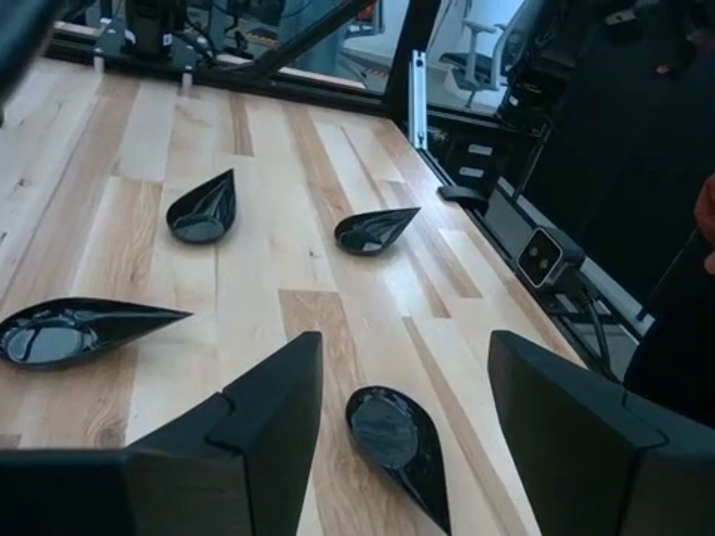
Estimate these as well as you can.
L/R offset to the glossy black leaf-shaped mini plate at x=58, y=334 = left by 6.9 inches
end effector to the glossy black leaf-shaped mini plate at x=58, y=334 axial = 5.2 inches
